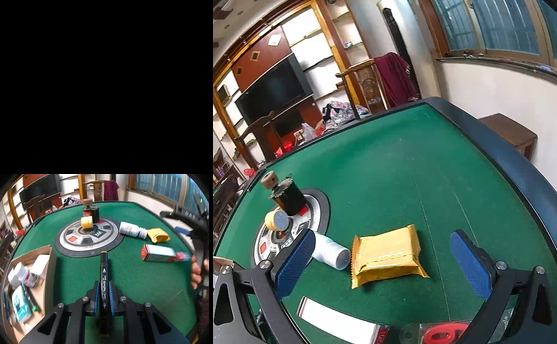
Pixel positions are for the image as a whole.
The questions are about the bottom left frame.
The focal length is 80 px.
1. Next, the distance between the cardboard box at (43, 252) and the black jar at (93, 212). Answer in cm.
Straight line: 19.8 cm.
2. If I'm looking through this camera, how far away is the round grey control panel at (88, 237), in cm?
About 21.7 cm.
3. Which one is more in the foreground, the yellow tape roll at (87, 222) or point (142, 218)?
The yellow tape roll at (87, 222) is the nearer one.
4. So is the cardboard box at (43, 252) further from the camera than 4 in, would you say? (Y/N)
Y
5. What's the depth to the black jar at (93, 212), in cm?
I'd estimate 23.2 cm.
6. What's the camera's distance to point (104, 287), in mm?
I'd estimate 109 mm.
